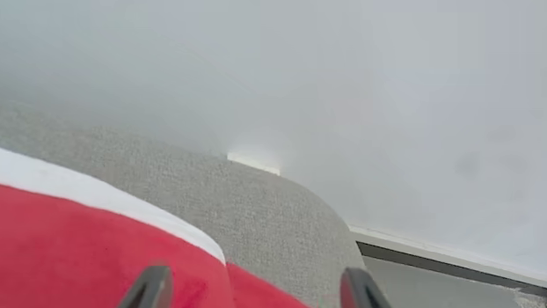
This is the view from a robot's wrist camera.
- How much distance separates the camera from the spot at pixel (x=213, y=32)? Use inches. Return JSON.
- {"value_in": 18.0}
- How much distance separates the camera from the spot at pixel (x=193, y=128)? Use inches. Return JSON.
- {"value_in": 22.2}
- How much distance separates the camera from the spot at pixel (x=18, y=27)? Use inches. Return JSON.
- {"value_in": 17.1}
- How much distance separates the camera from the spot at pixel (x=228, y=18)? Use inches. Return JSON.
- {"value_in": 17.6}
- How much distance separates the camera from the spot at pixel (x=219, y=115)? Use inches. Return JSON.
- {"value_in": 21.6}
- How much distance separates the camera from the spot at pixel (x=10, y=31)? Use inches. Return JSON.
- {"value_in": 17.2}
